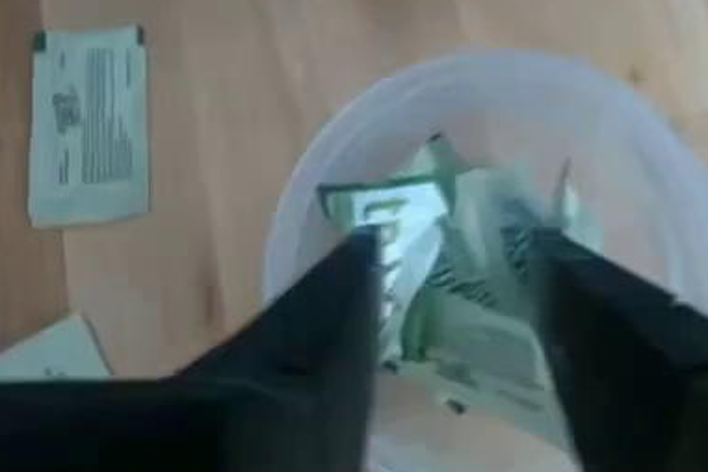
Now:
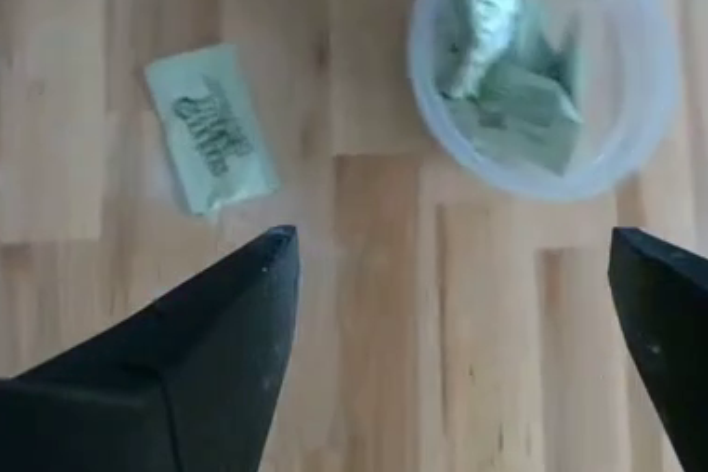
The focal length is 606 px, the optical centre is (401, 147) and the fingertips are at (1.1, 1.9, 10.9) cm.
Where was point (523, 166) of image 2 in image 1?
[516, 437]
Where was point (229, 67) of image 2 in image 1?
[82, 346]
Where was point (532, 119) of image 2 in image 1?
[513, 378]
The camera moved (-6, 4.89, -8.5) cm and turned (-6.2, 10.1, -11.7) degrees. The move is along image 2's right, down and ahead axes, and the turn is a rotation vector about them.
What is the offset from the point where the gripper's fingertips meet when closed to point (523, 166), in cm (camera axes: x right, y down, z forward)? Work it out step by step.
Same point in image 1: (516, 437)
Lens distortion: small
Corrected for the turn = (516, 437) rotated by (6.2, -10.1, 11.7) degrees = (355, 364)
Shift in y = 364 - 166 = 198 px
Pixels from centre = 364 - 147 = 217 px
Depth = (focal length * move down - pixels from centre * move ahead) / shift = (606 * 4.89 - 217 * (-8.5)) / 198 = (2963.34 - (-1844.5)) / 198 = 4807.84 / 198 = 24.3 cm
Right of the camera = (x - centre x) * depth / focal length = (523 - 401) * 24.3 / 606 = 4.9 cm
Down from the camera = (y - centre y) * depth / focal length = (166 - 147) * 24.3 / 606 = 0.8 cm
Offset = (right, down, depth) - fingertips = (4.9, 0.8, 24.3) - (1.1, 1.9, 10.9) = (3.8, -1.1, 13.4) cm
Between the fingers? no
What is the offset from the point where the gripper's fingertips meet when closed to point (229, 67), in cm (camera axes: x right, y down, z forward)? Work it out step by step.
Same point in image 1: (82, 346)
Lens distortion: small
Corrected for the turn = (82, 346) rotated by (6.2, -10.1, 11.7) degrees = (-91, 210)
Shift in x = -91 - 229 = -320 px
Pixels from centre = -91 - 401 = -492 px
Depth = (focal length * move right - pixels from centre * move ahead) / shift = (606 * (-6) - (-492) * (-8.5)) / (-320) = (-3636 - 4182) / (-320) = -7818 / (-320) = 24.4 cm
Right of the camera = (x - centre x) * depth / focal length = (229 - 401) * 24.4 / 606 = -6.9 cm
Down from the camera = (y - centre y) * depth / focal length = (67 - 147) * 24.4 / 606 = -3.2 cm
Offset = (right, down, depth) - fingertips = (-6.9, -3.2, 24.4) - (1.1, 1.9, 10.9) = (-8.0, -5.1, 13.5) cm
Between the fingers? no
